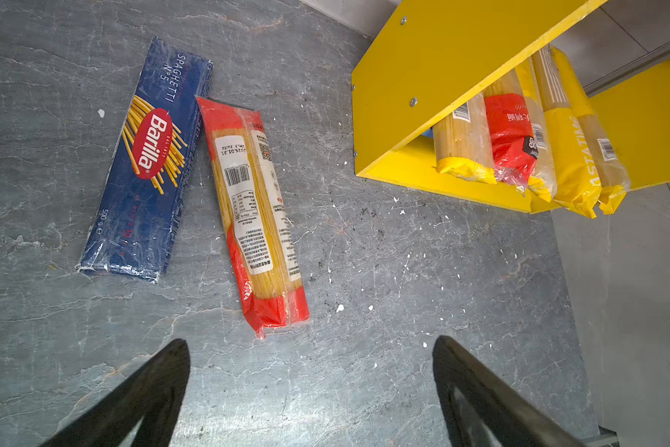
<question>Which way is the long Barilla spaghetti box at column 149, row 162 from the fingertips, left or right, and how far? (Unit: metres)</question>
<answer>0.172 meters left</answer>
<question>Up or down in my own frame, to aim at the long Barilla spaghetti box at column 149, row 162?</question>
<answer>Up</answer>
